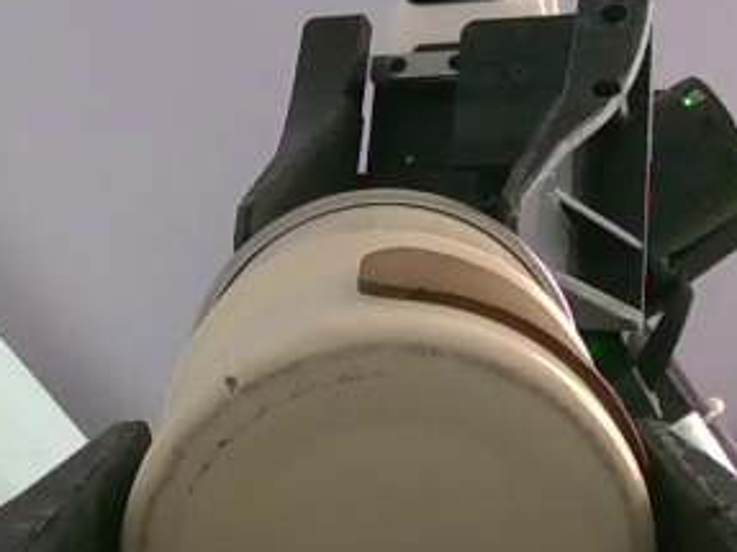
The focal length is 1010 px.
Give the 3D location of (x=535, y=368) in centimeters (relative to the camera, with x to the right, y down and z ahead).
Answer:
(1.9, 1.0, 11.3)

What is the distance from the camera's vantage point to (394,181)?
325 millimetres

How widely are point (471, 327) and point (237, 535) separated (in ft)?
0.118

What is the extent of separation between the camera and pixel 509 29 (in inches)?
12.69

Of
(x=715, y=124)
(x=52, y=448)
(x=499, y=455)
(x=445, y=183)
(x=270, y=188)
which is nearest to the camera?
(x=499, y=455)

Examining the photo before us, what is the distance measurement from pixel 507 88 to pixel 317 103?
0.060m

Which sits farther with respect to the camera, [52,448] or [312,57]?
[52,448]

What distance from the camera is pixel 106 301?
808 millimetres

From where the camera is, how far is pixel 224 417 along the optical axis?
111 millimetres

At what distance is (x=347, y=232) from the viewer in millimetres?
156

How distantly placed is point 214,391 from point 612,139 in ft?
0.692

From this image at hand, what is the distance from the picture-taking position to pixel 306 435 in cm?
11.2

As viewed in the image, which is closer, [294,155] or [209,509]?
[209,509]

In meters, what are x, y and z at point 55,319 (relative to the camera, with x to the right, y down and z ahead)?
(-0.249, 0.035, 0.809)

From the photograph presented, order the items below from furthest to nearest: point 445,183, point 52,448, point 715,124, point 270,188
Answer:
point 52,448 > point 715,124 > point 445,183 > point 270,188

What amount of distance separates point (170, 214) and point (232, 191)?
51 mm

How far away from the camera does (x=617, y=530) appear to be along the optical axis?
0.114 meters

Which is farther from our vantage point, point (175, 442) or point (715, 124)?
point (715, 124)

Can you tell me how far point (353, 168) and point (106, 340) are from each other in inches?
21.82

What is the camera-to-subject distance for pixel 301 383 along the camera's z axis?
0.110m

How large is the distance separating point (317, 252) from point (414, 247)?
0.047ft

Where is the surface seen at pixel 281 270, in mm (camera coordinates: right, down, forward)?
(-12, -1, 142)

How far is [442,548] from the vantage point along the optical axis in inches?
4.53
